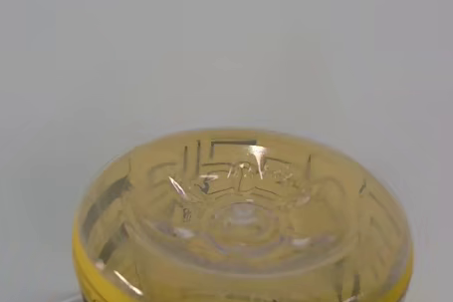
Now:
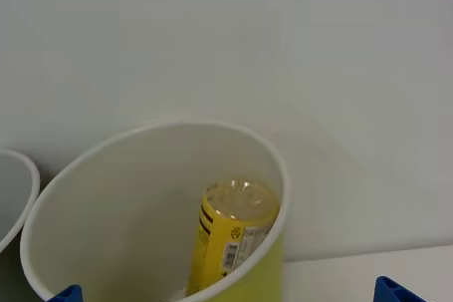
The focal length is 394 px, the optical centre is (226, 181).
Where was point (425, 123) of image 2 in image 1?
out of view
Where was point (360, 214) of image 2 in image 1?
out of view
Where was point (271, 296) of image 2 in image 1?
out of view
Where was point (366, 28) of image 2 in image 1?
out of view
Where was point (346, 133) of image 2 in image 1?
out of view
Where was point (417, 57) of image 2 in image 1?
out of view
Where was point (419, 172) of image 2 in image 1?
out of view
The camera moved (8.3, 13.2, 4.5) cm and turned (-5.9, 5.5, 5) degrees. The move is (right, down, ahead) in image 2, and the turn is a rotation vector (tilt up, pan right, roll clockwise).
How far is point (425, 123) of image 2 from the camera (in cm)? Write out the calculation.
In image 1: out of view, so can't triangulate
Estimated depth ≈ 37.4 cm
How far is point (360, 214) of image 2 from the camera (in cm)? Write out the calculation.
In image 1: out of view, so can't triangulate
Estimated depth ≈ 46.1 cm
